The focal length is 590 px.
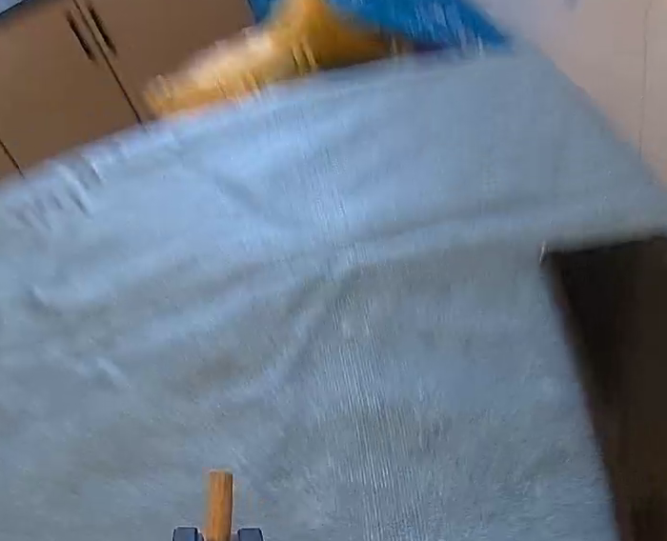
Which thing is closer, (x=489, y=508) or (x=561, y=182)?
(x=489, y=508)

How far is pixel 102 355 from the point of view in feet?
0.930

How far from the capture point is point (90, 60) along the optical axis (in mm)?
1271

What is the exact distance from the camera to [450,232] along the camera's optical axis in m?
0.298

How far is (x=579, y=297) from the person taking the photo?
0.246 m

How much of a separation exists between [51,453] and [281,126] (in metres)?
0.274

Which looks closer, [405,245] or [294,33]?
[405,245]

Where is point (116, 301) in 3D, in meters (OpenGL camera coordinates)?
(-0.121, -0.015, -0.312)

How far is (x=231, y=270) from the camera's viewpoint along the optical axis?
30.9cm

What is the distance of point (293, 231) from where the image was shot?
323mm

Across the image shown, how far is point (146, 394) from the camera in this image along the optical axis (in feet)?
0.848

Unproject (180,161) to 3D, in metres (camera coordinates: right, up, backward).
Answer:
(-0.107, 0.081, -0.410)

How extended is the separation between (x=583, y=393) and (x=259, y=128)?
29.4 centimetres

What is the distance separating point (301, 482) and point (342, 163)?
21.1 cm

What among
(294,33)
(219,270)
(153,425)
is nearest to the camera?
(153,425)

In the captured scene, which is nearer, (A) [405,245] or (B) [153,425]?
(B) [153,425]

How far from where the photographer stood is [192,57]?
4.324ft

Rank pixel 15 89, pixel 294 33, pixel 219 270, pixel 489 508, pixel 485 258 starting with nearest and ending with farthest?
pixel 489 508, pixel 485 258, pixel 219 270, pixel 294 33, pixel 15 89

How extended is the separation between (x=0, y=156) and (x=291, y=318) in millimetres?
1448

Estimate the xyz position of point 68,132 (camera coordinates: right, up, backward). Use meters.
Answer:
(-0.663, 0.385, -1.389)

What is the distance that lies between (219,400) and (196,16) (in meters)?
1.223

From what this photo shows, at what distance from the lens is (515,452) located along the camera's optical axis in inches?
8.13

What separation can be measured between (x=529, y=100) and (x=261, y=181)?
19.5 cm
